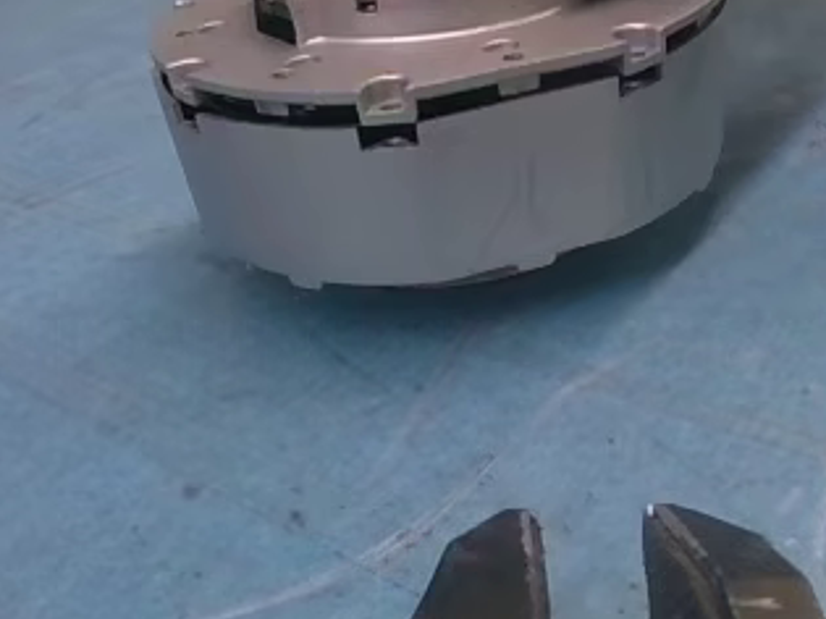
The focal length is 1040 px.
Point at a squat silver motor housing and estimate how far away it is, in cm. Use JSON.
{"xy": [405, 106], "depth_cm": 13.4}
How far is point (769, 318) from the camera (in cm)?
15.8
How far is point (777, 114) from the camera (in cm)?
21.1
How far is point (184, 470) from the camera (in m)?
0.150
